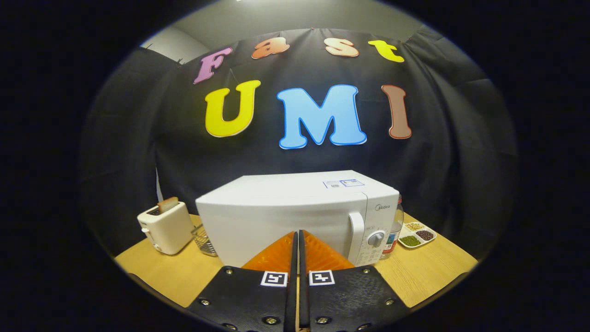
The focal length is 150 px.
Query: Taking the spot at (x=352, y=197) as the closer one, how much farther is the spot at (x=301, y=122)? In millimeters, please.
Result: 332 mm
Query: For this image, determine the depth of the spot at (x=354, y=192). In millimeters, please.
Result: 263 mm
Query: The spot at (x=274, y=225) or the spot at (x=181, y=103): which one is farther away from the camera?
Result: The spot at (x=181, y=103)
Query: what depth is the spot at (x=203, y=93) at
In millimeters, please.
Result: 596 mm
Query: i need the depth for the spot at (x=332, y=150)
In millimeters, please.
Result: 574 mm
